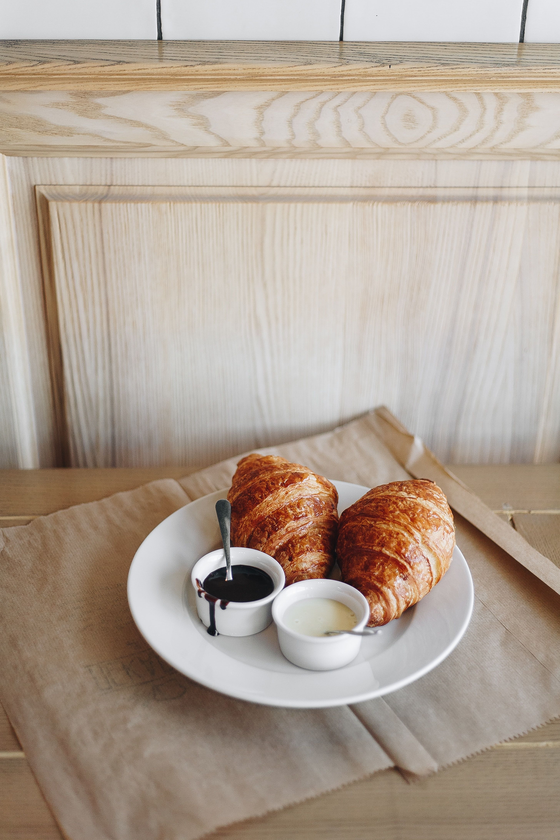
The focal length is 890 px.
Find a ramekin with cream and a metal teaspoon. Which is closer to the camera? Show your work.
Ramekin with cream: pixel (317, 622), depth ≈ 66.0 cm
Metal teaspoon: pixel (225, 531), depth ≈ 72.8 cm
Depths: 66.0 < 72.8
Closer to the camera: ramekin with cream
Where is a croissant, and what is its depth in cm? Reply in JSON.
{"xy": [395, 545], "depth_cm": 69.2}
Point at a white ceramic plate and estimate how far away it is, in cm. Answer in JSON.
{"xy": [261, 650], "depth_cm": 67.0}
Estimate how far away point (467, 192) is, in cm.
88.4
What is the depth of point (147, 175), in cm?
86.4
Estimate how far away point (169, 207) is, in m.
0.875
